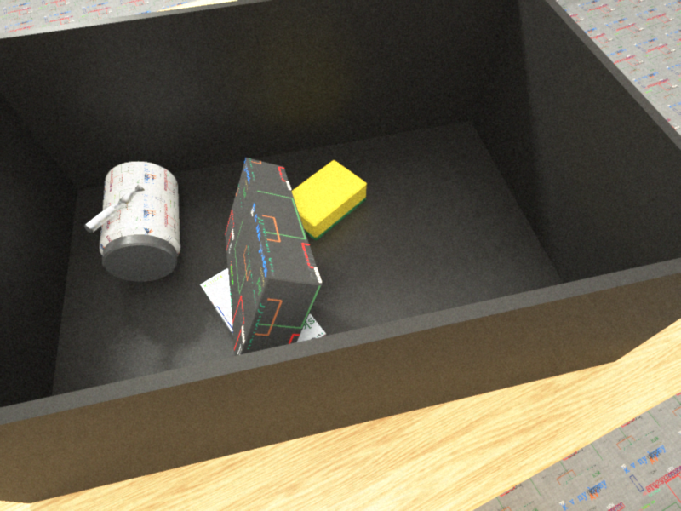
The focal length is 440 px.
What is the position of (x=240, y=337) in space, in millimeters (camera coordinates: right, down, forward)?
(-77, 64, 341)

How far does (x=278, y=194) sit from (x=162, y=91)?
24.2cm

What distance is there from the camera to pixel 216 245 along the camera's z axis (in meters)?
0.561

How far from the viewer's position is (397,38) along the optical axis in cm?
53.3

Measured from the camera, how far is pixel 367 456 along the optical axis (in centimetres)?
42.8

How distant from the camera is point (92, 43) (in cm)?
46.0

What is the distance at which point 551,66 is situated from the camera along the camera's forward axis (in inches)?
18.28

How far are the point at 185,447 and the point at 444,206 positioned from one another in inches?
16.24

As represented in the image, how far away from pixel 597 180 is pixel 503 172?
0.600 feet

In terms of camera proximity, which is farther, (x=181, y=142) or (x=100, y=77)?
(x=181, y=142)

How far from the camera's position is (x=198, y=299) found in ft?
1.707

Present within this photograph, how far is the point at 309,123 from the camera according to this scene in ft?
2.004

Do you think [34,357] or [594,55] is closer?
[594,55]

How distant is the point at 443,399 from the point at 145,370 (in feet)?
1.036

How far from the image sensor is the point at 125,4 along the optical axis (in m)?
2.172

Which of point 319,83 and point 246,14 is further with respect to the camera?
point 319,83

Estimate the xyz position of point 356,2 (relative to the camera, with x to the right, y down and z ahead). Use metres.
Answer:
(0.017, -0.279, 0.486)
